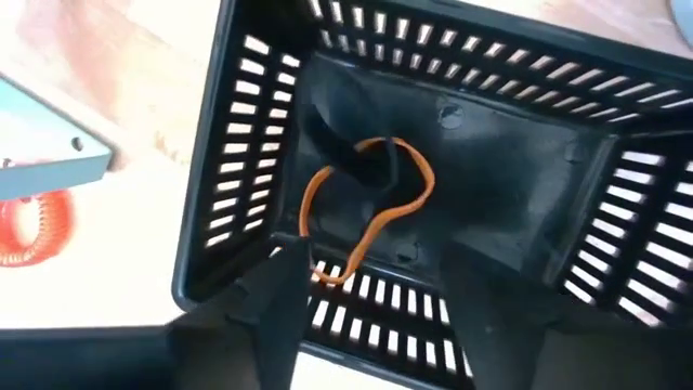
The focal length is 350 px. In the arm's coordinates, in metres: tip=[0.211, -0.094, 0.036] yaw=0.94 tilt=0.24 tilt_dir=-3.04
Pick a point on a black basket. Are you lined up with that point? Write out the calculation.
Black basket: at (539, 108)
Where the gripper would land: (386, 217)
Offset right in the image ≈ 0.058 m
Offset up in the image ≈ 0.045 m
Image right, in the arm's axes = (cos(yaw), sin(yaw)) = (cos(0.94), sin(0.94)) = (0.590, 0.808)
Image up, in the arm's axes = (-sin(yaw), cos(yaw)) = (-0.808, 0.590)
Move = offset right × image right + offset up × image up = 0.058 × (0.590, 0.808) + 0.045 × (-0.808, 0.590) = (-0.002, 0.073) m
Goal = tip + move = (0.211, -0.094) + (-0.002, 0.073) = (0.209, -0.021) m
Distance to move = √((-0.002)² + 0.073²) = 0.073 m
Lined up (within 0.02 m)? 0.073 ≥ 0.02, so no
